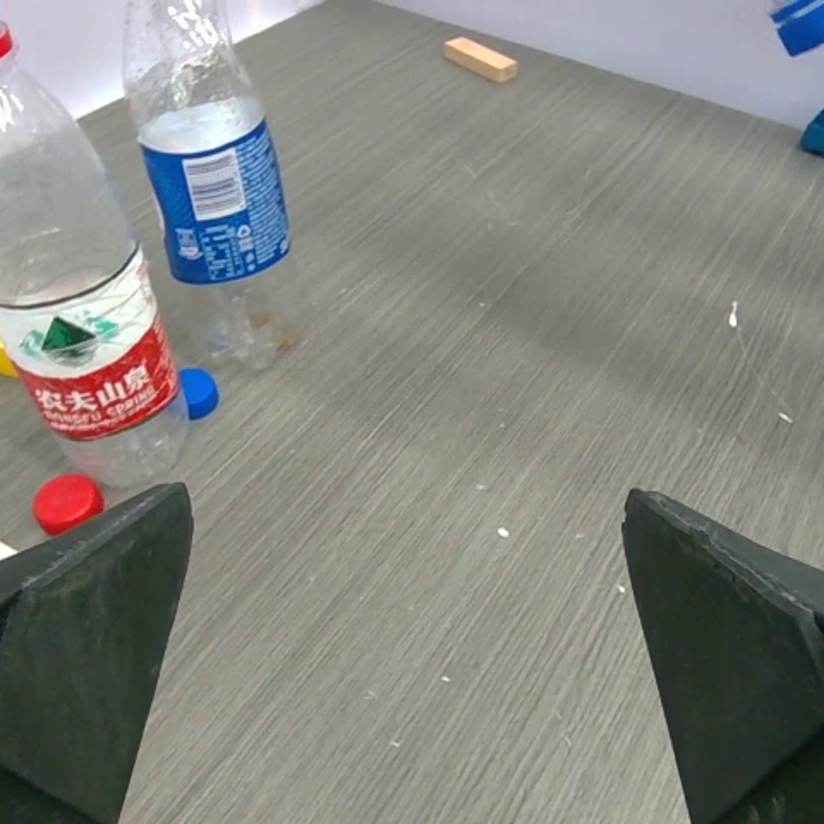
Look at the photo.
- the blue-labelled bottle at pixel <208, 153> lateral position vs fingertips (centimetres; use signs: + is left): 9.2
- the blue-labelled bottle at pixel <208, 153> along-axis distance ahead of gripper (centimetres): 22.7
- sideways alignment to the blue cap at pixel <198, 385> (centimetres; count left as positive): 11.9
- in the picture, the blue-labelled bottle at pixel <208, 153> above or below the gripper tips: above
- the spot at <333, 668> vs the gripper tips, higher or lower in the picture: lower
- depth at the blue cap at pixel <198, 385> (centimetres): 41.5
